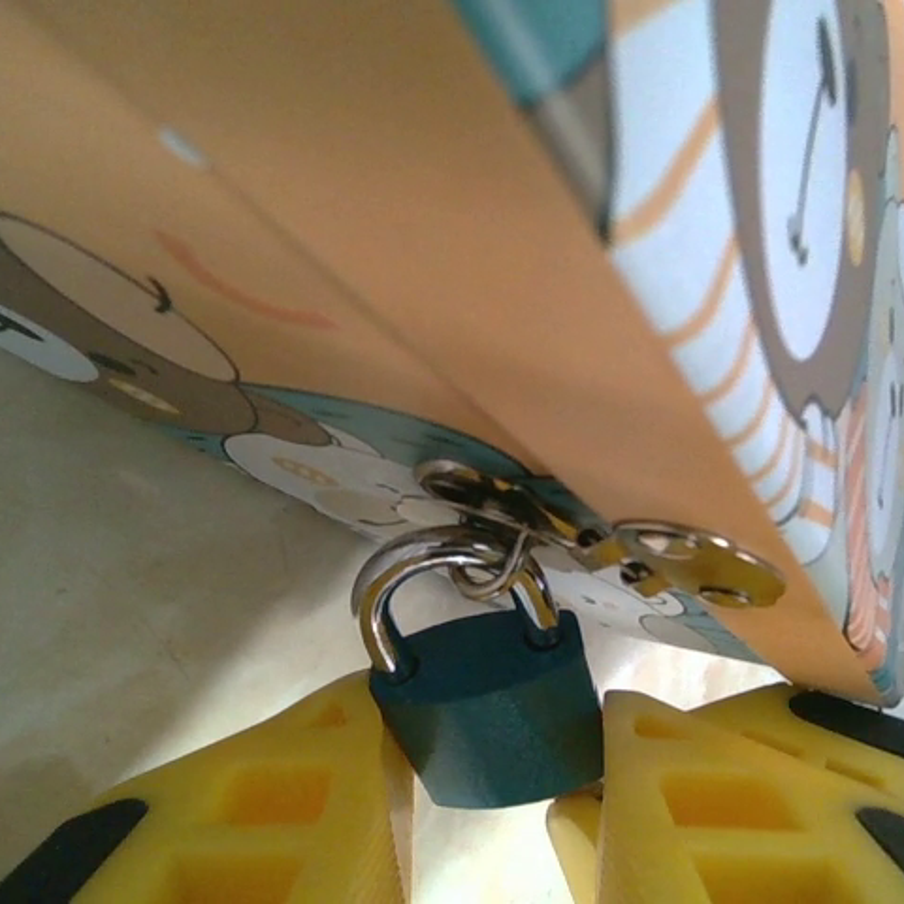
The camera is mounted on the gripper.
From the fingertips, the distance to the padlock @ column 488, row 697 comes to 19 mm.
